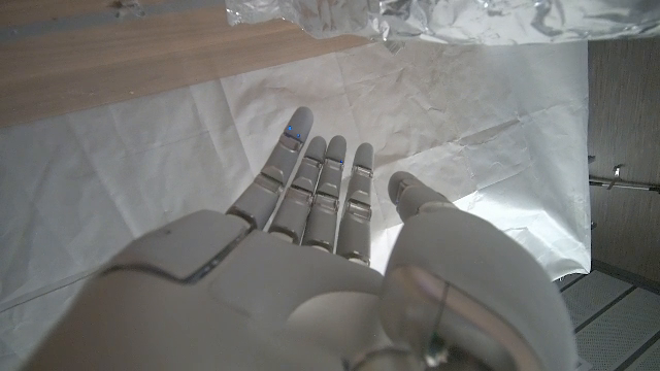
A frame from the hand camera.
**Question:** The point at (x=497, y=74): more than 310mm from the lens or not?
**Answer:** yes

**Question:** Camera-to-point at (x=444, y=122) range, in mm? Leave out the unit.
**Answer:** 538

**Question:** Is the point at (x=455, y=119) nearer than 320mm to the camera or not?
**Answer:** no

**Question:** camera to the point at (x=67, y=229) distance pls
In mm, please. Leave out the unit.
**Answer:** 410

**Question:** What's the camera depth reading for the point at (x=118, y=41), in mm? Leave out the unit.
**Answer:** 218

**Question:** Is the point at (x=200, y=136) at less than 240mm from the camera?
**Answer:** no

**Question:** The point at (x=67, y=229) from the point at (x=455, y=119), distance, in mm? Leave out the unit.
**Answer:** 808

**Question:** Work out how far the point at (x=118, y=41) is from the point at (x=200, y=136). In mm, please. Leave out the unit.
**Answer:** 227

